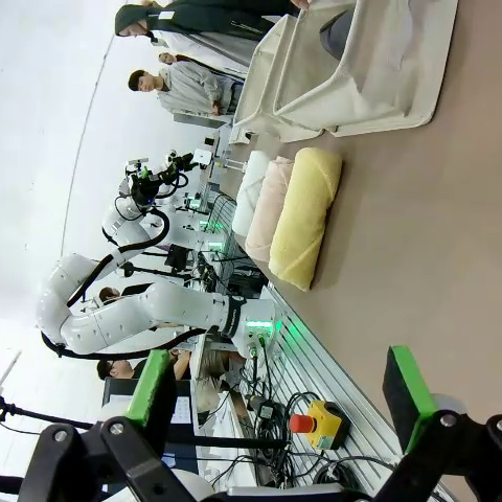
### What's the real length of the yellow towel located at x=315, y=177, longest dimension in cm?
21.0 centimeters.

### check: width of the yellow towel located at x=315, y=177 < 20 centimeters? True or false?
True.

